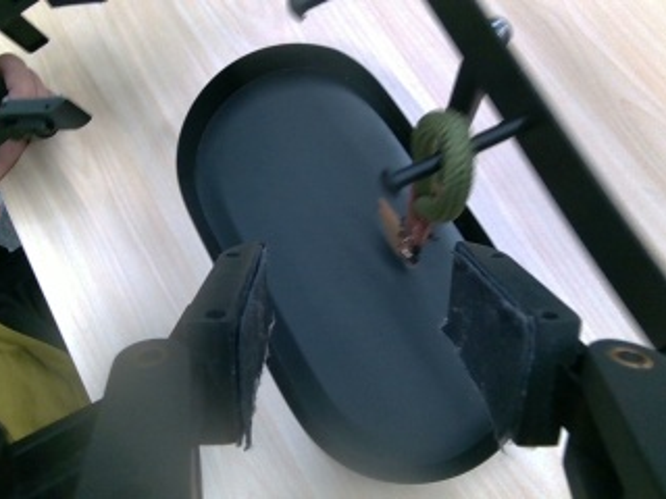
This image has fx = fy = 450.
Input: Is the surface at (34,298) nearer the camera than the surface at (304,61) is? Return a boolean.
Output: False
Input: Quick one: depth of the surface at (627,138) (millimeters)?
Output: 306 mm
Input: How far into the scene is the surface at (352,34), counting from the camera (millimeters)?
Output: 340 mm
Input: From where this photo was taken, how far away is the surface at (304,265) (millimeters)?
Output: 311 mm
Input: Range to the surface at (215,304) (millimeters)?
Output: 75 mm
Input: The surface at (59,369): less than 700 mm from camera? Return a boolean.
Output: True
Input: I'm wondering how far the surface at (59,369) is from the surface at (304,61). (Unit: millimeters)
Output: 322 mm
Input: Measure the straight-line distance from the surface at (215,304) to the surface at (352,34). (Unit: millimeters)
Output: 318 mm
